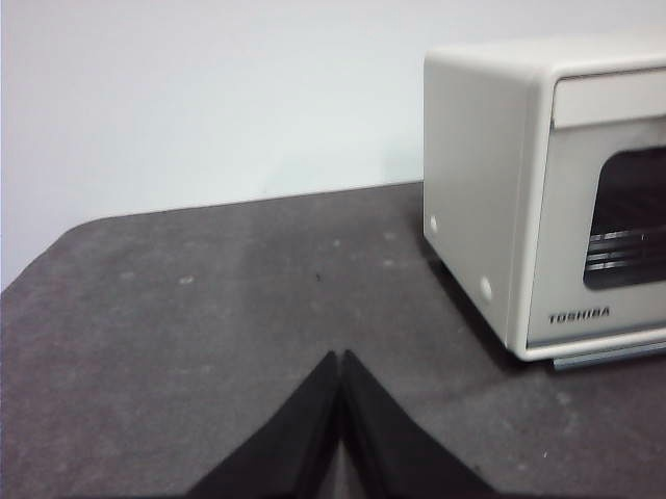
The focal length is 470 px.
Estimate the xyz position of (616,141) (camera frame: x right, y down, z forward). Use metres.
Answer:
(0.146, -0.058, 0.252)

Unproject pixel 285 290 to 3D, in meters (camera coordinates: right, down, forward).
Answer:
(-0.055, 0.040, 0.470)

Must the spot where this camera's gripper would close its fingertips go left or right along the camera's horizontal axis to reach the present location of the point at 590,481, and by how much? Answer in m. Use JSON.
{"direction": "right", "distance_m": 0.134}

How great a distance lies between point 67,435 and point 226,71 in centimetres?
49.4

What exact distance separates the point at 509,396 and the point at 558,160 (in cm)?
16.0

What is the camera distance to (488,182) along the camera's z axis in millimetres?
309

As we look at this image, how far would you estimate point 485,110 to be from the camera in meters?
0.299

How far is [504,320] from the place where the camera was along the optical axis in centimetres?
31.4

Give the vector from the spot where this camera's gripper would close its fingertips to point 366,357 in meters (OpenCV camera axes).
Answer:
(0.019, 0.054, 0.243)

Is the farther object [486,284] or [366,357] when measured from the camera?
[366,357]

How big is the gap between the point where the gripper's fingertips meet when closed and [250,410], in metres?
0.226

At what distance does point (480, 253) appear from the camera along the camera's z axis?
341 millimetres

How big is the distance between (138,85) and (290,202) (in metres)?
0.257

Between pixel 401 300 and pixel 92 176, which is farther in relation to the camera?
pixel 92 176

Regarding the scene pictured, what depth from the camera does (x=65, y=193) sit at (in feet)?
2.269

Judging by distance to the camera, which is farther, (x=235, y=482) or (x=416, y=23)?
(x=416, y=23)

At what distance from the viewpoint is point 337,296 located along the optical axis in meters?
0.452

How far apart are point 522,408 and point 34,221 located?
71.0 cm

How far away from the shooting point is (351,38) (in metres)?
0.645

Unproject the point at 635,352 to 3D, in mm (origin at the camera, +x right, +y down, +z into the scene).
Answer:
(198, 69, 320)

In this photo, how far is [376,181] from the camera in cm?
73.6

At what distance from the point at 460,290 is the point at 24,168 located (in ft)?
2.044

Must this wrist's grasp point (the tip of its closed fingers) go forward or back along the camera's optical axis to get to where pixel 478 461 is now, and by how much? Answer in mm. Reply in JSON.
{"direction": "forward", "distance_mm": 151}

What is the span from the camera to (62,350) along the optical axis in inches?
16.06

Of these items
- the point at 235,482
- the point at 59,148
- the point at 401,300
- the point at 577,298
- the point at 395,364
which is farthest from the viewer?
the point at 59,148

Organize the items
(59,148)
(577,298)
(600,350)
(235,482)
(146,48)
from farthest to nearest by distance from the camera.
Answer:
(59,148) → (146,48) → (600,350) → (577,298) → (235,482)

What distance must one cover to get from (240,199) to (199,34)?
0.755 feet
